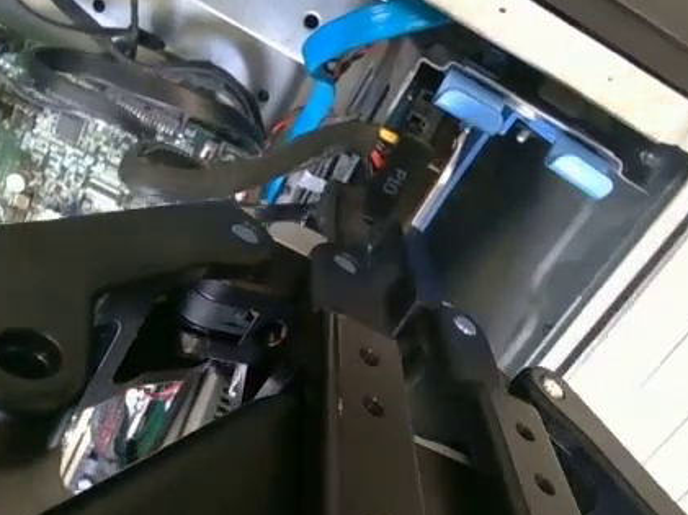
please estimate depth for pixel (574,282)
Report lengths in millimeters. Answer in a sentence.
The range from the camera to pixel (574,282) is 180 millimetres.
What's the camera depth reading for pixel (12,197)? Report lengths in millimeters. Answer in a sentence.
The estimated depth of pixel (12,197) from the camera is 317 millimetres.
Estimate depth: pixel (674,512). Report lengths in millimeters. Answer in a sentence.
Looking through the camera, pixel (674,512) is about 94 millimetres away.
